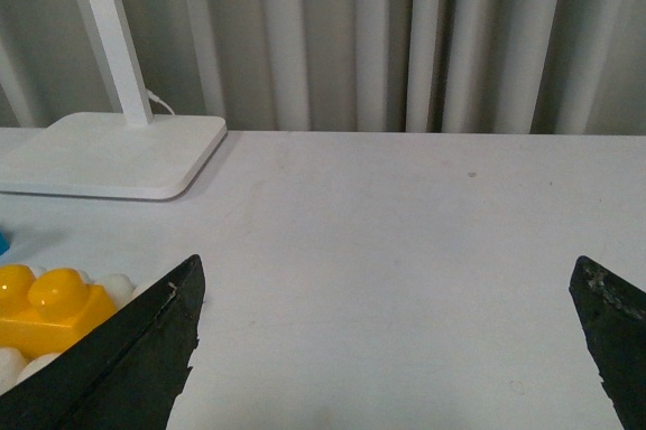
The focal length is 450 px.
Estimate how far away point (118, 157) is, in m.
0.472
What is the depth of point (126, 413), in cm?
7.2
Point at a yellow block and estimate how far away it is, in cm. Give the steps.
Pixel: (39, 317)
Opposite edges: (49, 272), (49, 352)
Span in pixels = 352 - 272 = 80 px
Real span ≈ 4.4 cm
Distance from the camera = focal length × real span / span in pixels = 450 × 4.4 / 80 = 24.8 cm
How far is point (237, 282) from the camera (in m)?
0.339
